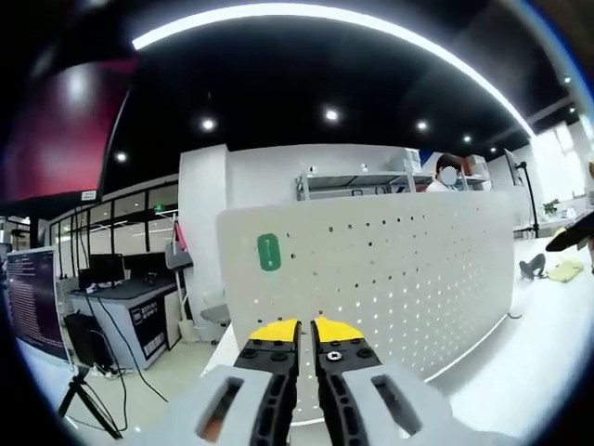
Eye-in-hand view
**Question:** Which sits closer to the camera, point [398, 274] or point [346, 127], in this frame?
**Answer:** Point [398, 274] is nearer the lens.

**Question:** Find the real distance, not the image one, between point [346, 127] and point [160, 298].
**Answer:** approx 353 centimeters

**Question:** Okay, point [382, 228] versus point [342, 175]: which one's closer to the camera?
**Answer:** Point [382, 228] is closer to the camera.

**Question:** Distance of point [403, 167] from the lens?
**Answer:** Its depth is about 255 centimeters.

**Question:** I'd like the distance from the camera to point [204, 255].
**Answer:** 222 centimeters from the camera.

